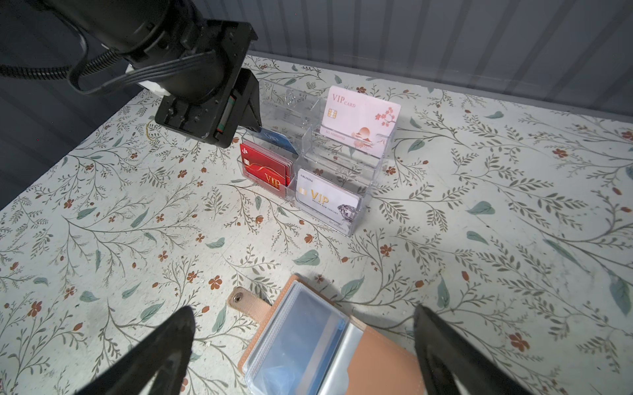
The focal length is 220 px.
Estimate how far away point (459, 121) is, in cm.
35.2
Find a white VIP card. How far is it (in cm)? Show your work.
Position in the image: (335, 202)
Edge pixels: (296, 186), (354, 216)
Size in the image = √((354 - 296)² + (216 - 186)²) = 65 px
Actual size ≈ 8.2 cm
Distance from the camera = focal length · actual size / size in the image = 220 · 8.2 / 65 = 27.8 cm
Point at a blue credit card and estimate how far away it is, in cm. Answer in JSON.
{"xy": [271, 136], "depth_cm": 30.1}
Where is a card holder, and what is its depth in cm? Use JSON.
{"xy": [383, 371], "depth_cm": 19.1}
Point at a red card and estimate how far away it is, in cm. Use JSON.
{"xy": [262, 166], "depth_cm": 31.8}
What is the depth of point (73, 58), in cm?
45.8
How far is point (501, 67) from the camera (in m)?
0.368
